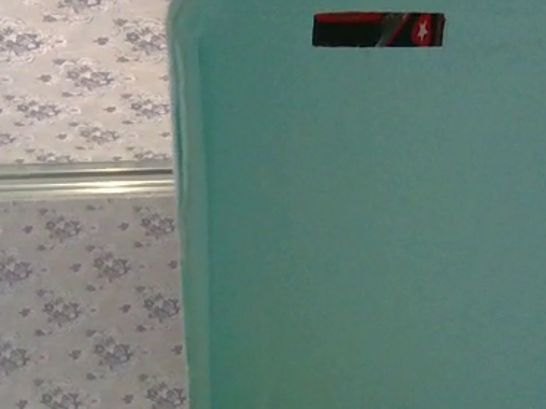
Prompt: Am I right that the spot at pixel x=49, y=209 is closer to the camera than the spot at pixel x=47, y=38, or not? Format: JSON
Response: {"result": false}

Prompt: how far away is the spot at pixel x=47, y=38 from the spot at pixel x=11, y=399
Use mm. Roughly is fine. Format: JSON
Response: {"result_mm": 423}

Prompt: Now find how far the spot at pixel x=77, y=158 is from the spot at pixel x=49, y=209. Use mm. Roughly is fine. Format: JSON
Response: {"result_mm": 83}

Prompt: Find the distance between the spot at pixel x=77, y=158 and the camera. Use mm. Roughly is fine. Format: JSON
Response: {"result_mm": 754}

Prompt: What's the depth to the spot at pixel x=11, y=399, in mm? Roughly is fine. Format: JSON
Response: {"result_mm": 649}

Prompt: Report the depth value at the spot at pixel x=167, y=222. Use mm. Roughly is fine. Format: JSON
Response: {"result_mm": 786}

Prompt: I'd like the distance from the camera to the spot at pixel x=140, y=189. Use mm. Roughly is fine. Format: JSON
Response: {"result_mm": 789}

